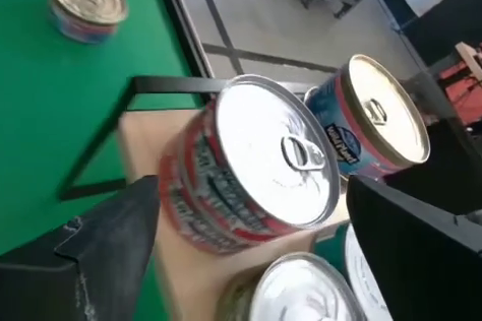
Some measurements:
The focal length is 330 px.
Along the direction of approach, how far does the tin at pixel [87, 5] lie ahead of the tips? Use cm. around 29.2 cm
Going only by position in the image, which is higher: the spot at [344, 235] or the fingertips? the fingertips
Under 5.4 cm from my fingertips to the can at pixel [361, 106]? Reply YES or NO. NO
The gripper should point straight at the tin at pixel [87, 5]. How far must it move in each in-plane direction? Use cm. left: 16.7 cm, up: 6.2 cm
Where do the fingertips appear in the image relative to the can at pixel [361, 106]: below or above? below
